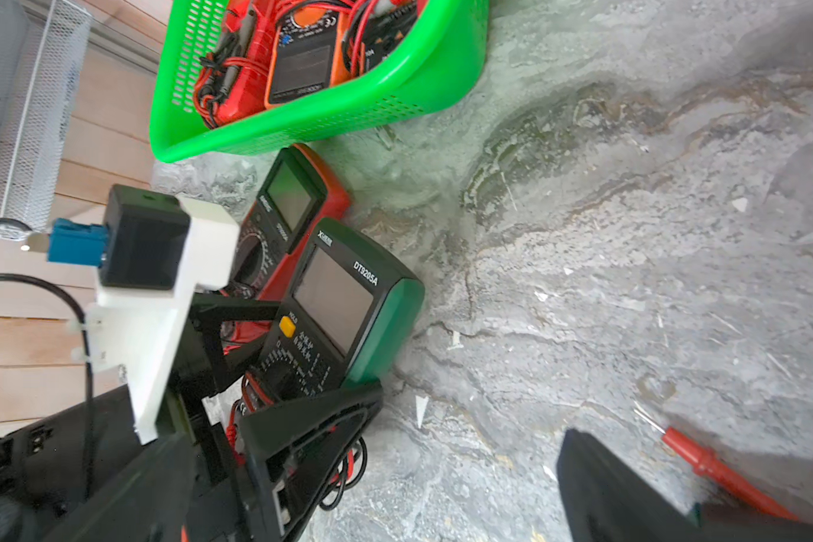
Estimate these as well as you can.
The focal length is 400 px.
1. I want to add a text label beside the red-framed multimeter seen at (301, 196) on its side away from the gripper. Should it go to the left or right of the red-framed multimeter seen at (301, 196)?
Left.
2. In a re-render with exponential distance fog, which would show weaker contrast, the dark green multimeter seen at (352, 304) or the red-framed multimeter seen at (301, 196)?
The red-framed multimeter.
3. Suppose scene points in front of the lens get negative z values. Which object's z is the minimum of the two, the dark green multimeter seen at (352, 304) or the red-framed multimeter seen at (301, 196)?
The red-framed multimeter.
